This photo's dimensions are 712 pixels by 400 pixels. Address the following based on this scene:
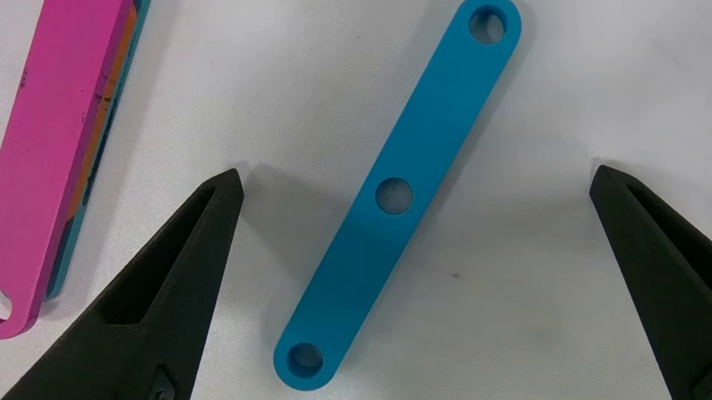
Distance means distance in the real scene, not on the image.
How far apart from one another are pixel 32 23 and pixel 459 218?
135 millimetres

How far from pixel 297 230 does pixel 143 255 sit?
0.047 meters

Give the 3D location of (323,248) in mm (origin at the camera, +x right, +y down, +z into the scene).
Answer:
(-9, 14, 133)

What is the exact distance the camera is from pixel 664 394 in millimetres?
127

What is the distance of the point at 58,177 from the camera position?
121mm

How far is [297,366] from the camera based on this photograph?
12.7cm

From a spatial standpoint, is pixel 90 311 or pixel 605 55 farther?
pixel 605 55

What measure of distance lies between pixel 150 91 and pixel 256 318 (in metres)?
0.072

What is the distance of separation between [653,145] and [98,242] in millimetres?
162

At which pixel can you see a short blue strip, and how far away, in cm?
[395, 193], 12.6 cm

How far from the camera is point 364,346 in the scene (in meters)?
0.133

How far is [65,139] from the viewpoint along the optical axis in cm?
12.1

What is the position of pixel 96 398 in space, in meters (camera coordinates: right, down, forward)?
(-0.037, 0.028, 0.066)

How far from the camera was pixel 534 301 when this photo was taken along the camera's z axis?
5.08 inches

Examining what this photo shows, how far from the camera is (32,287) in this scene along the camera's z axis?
12.3 centimetres

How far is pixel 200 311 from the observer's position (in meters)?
0.099

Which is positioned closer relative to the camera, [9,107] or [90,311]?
[90,311]
